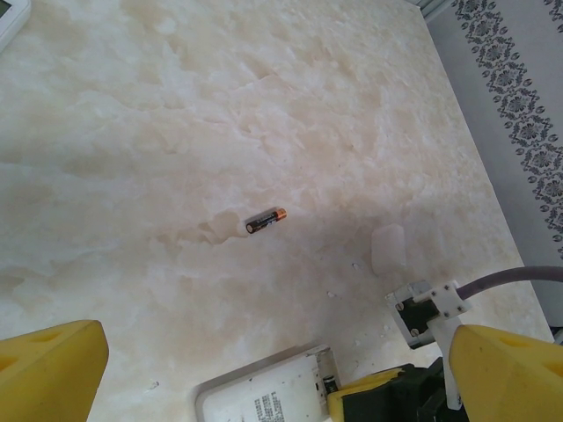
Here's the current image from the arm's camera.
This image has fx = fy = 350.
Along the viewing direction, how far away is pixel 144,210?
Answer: 26.4 cm
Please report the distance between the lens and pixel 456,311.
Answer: 21.2 cm
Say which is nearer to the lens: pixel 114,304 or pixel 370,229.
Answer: Pixel 114,304
